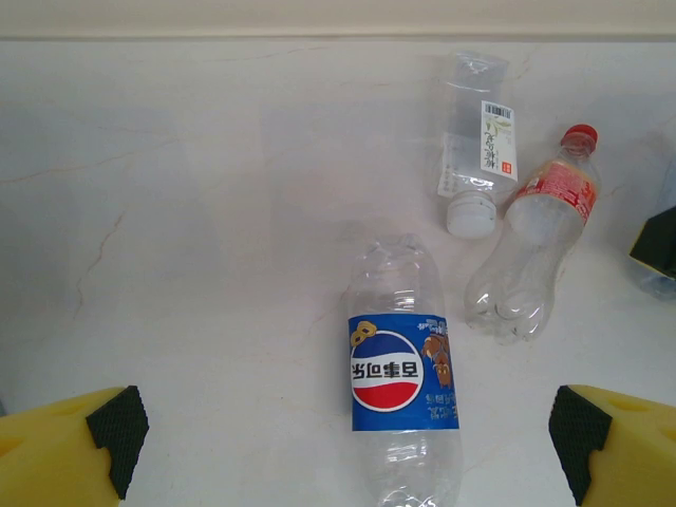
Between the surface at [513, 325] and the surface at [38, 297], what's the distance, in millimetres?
361 mm
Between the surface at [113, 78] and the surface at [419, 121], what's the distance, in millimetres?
321 mm
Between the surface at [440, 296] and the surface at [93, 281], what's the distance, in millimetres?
275 mm
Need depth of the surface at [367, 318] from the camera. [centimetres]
29.3 cm
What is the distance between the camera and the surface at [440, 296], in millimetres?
318 mm
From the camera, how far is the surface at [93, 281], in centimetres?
33.1 cm
